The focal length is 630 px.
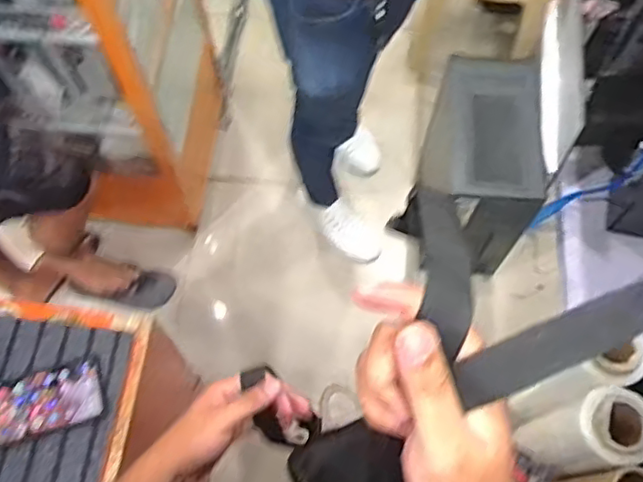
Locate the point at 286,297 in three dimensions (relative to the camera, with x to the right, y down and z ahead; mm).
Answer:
(-98, 158, 1750)

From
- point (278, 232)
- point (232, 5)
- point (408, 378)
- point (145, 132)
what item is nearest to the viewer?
point (408, 378)

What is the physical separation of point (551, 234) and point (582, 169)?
20.5 centimetres

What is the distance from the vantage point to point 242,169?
199.8cm

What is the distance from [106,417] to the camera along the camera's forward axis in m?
0.810

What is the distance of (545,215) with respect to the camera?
181.3cm

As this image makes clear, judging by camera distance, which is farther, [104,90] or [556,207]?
[556,207]

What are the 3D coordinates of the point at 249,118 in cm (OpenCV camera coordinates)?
(-23.3, -39.5, 201.9)

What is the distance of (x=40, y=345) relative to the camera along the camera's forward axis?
84.8cm

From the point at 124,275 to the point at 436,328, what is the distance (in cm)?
156.3

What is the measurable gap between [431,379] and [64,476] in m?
0.651

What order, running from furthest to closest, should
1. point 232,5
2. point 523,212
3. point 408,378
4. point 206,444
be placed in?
point 232,5, point 523,212, point 206,444, point 408,378

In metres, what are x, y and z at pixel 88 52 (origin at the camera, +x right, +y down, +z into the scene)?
(-0.409, -0.331, 1.090)

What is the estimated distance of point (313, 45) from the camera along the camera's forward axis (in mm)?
1058

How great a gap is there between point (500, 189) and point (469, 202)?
8.4 centimetres

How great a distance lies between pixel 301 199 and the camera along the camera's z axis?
1.706 m

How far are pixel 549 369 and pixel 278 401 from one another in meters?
0.344

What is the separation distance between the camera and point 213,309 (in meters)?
1.739

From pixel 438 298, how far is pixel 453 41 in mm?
2060

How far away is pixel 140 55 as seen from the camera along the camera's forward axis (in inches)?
45.63

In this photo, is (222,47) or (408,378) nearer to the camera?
(408,378)

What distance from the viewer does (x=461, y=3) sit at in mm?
2135

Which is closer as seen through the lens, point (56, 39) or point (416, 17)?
point (56, 39)
